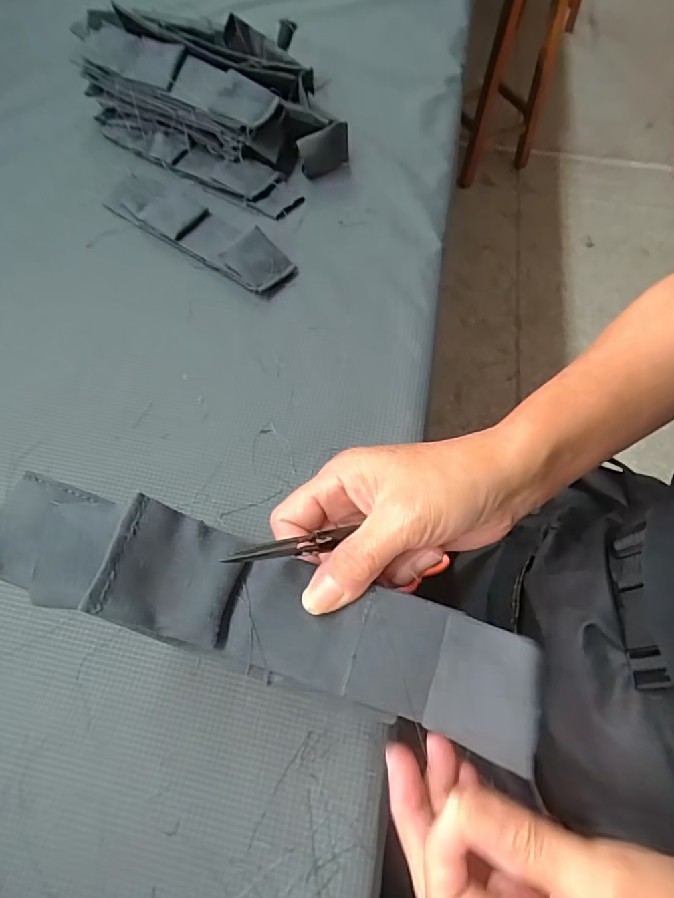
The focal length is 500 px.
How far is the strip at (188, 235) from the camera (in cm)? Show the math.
Edge pixels: (120, 181), (291, 278)
True size ≈ 17.9 cm
Size in the image = √((291 − 120)² + (278 − 181)²) = 197 px
Distance from the camera = focal length × true size ÷ size in the image = 500 × 17.9 ÷ 197 = 45.4 cm
